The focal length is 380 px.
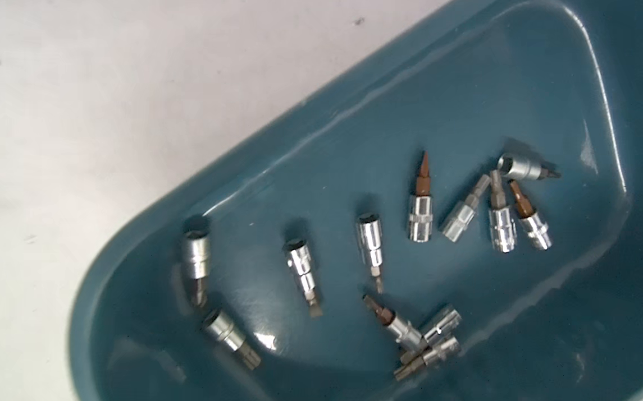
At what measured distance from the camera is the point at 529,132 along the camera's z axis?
177 mm

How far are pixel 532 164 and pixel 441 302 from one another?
0.248 feet

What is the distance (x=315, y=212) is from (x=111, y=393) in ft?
0.312

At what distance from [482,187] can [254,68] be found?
0.113m

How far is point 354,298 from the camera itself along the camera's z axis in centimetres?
17.9

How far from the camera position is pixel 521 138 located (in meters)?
0.177

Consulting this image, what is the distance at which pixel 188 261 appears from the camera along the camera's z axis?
15.7 cm

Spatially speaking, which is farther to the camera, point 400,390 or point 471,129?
point 400,390

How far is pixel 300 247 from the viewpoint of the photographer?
0.538ft

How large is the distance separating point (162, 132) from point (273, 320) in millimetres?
91

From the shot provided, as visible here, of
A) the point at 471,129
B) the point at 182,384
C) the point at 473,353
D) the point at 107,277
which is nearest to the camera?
the point at 107,277

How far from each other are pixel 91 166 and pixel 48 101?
0.082 feet

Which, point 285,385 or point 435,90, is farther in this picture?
point 285,385

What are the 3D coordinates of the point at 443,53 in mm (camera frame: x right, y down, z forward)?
(50, -56, 159)

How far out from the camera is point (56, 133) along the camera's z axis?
5.52 inches

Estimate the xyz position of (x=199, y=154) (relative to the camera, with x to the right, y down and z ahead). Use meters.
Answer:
(-0.049, -0.017, 0.153)

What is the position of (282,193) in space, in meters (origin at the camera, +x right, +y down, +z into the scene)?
(-0.016, -0.002, 0.160)

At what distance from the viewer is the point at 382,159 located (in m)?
0.165

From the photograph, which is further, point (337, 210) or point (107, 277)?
point (337, 210)

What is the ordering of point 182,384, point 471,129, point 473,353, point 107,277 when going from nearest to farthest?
point 107,277 < point 182,384 < point 471,129 < point 473,353

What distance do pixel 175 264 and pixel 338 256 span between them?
0.233 ft

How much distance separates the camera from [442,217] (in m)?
0.178

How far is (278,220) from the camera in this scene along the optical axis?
0.162m
